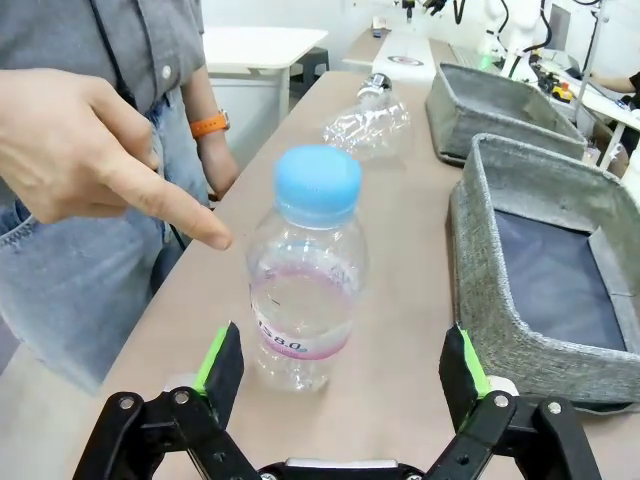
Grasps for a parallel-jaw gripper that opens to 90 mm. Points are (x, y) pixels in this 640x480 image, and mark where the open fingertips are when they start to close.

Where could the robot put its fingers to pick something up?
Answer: [[228, 231], [393, 229]]

